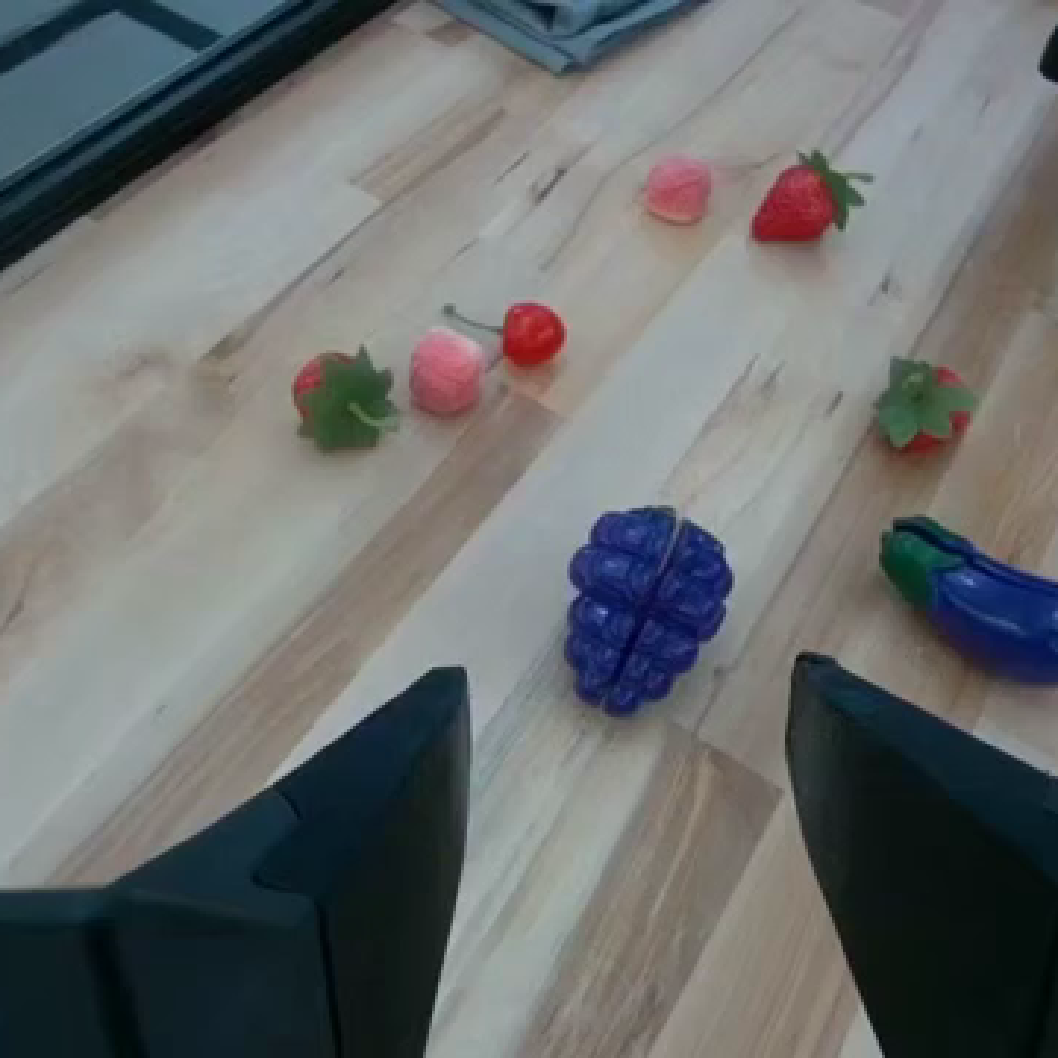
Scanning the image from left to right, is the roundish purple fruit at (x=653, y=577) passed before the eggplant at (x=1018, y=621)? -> yes
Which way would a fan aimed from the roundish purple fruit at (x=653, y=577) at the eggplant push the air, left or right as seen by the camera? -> right
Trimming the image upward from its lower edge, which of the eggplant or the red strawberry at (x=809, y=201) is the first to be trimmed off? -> the eggplant
